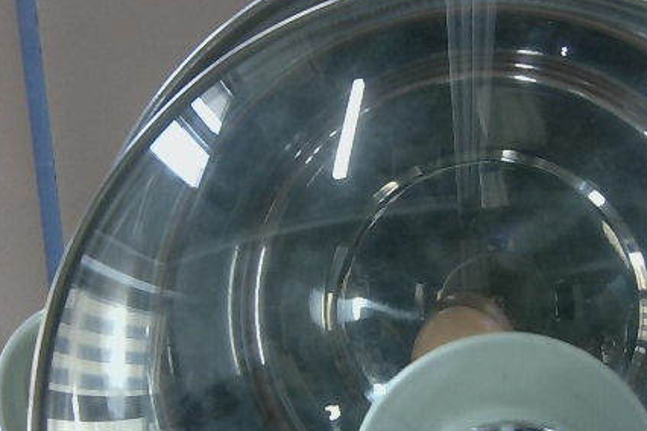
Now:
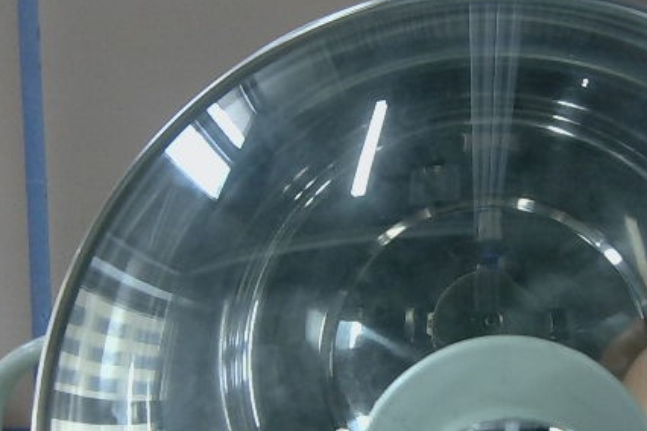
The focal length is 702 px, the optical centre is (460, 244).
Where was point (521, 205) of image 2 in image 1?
[506, 157]
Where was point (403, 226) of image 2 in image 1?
[397, 186]
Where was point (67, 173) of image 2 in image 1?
[74, 154]
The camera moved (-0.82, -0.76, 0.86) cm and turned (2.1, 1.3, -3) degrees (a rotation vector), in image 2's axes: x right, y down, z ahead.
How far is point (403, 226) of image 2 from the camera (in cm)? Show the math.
Match in image 1: (397, 186)
Lens distortion: small
Without the rotation = (397, 186) rotated by (-2.1, -1.3, 3) degrees = (384, 208)
Disparity in x = 384 − 403 = -19 px
Pixels from centre = 384 − 460 = -76 px
Depth = (focal length × move right − pixels from centre × move ahead) / disparity = (702 × (-0.82) − (-76) × 0.86) / (-19) = (-575.64 − (-65.36)) / (-19) = -510.28 / (-19) = 26.9 cm
